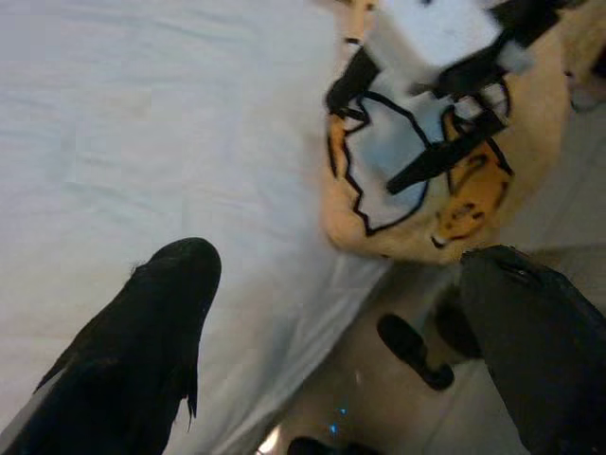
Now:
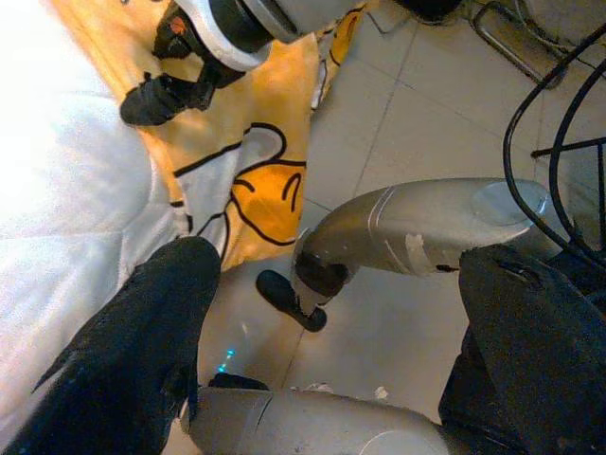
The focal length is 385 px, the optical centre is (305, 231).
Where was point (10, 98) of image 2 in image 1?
[236, 171]
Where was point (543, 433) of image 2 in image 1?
on the gripper
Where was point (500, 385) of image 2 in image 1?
on the gripper
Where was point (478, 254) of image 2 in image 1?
on the gripper
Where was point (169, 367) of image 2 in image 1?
on the gripper
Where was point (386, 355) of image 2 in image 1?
out of view
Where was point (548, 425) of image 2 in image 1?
on the gripper
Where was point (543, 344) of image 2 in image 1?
on the gripper
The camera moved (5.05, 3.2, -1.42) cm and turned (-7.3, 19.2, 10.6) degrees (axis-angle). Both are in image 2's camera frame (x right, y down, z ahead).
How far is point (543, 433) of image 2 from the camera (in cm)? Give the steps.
Same point in image 1: it moves with the camera, so can't triangulate
Depth by eye ≈ 6.8 cm
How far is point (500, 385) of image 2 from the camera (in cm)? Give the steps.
Same point in image 1: it moves with the camera, so can't triangulate
Depth by eye ≈ 8.2 cm
